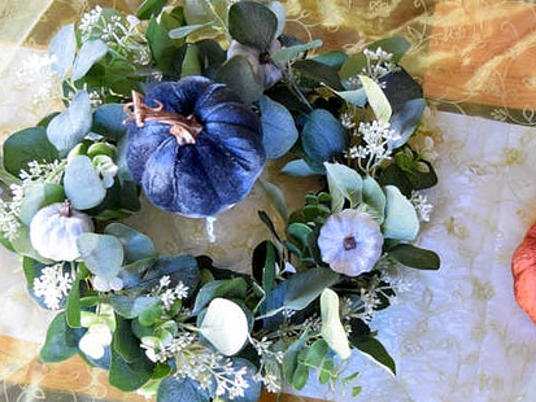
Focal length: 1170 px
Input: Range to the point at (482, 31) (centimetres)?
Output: 126.9 cm
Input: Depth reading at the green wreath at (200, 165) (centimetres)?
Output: 97.4 cm
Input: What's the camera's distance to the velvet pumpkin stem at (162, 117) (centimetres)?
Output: 92.9 cm
